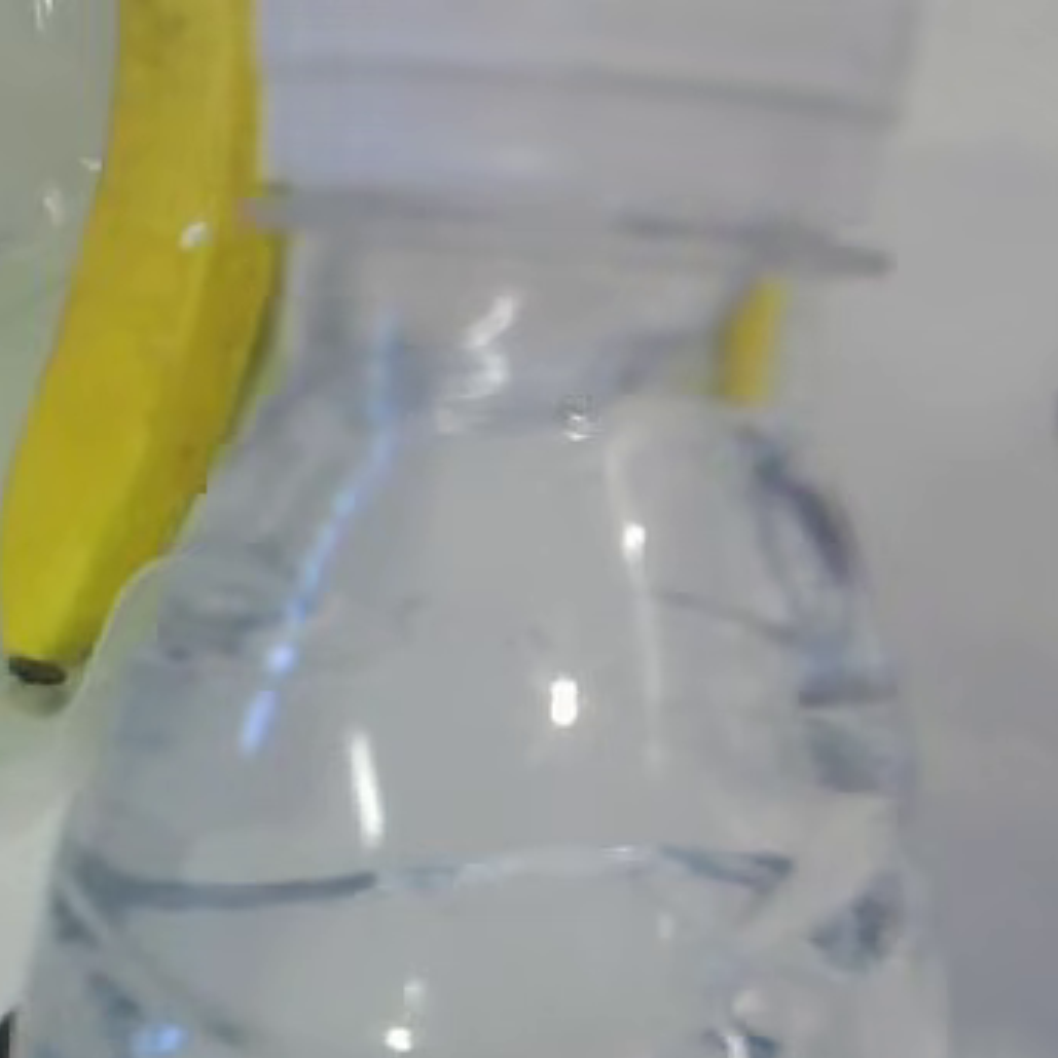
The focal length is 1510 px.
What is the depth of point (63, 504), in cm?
30.7
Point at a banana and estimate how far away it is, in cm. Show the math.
Pixel: (140, 393)
Opposite edges: (63, 325), (247, 369)
Size in pixels = √((247 − 63)² + (369 − 325)²) = 189 px
Actual size ≈ 3.9 cm
Depth = focal length × actual size / size in pixels = 1510 × 3.9 / 189 = 31.2 cm
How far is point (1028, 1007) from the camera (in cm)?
23.2
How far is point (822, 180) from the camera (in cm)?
30.6
